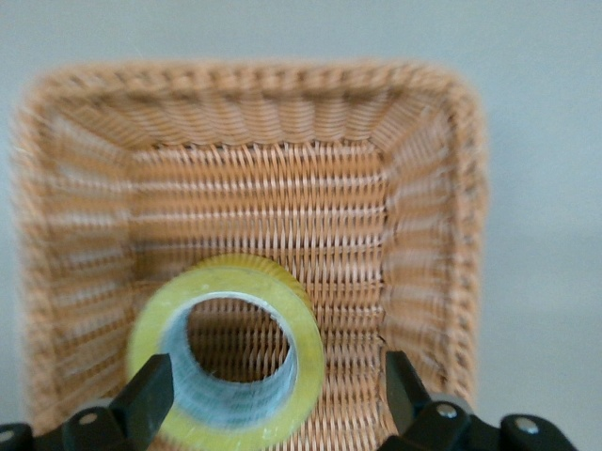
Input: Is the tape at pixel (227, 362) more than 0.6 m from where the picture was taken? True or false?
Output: false
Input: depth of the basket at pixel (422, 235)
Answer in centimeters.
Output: 21.0 cm
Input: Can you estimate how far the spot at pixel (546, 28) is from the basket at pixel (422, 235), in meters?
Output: 0.168 m
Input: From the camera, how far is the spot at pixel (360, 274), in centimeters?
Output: 24.4 cm
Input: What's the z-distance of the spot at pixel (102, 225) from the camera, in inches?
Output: 8.9 in
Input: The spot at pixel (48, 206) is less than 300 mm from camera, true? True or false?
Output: true
